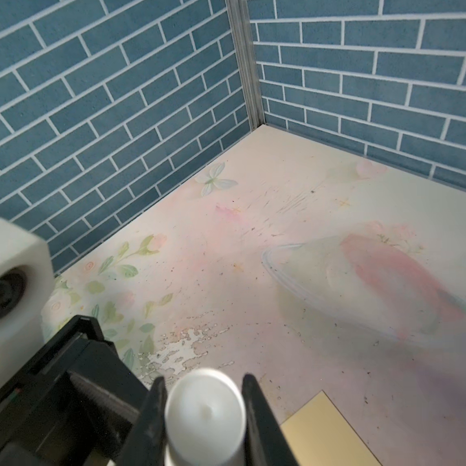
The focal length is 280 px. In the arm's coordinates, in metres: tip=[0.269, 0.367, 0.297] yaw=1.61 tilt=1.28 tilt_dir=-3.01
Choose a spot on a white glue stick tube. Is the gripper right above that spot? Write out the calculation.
White glue stick tube: pixel (204, 407)
Spot straight below the gripper: (198, 391)
Offset right in the image: about 0.007 m
Offset up in the image: about -0.009 m
Image right, in the arm's axes = (cos(yaw), sin(yaw)) = (cos(1.61), sin(1.61)) = (-0.039, 0.999)
Image up, in the arm's axes = (-sin(yaw), cos(yaw)) = (-0.999, -0.039)
Move = offset right * image right + offset up * image up = 0.007 * (-0.039, 0.999) + (-0.009) * (-0.999, -0.039) = (0.009, 0.007) m
Target = tip + move = (0.269, 0.367) + (0.009, 0.007) = (0.278, 0.374) m
Length of the move = sqrt(0.009^2 + 0.007^2) = 0.011 m
Lined up (within 0.02 m)? 0.011 < 0.02, so yes
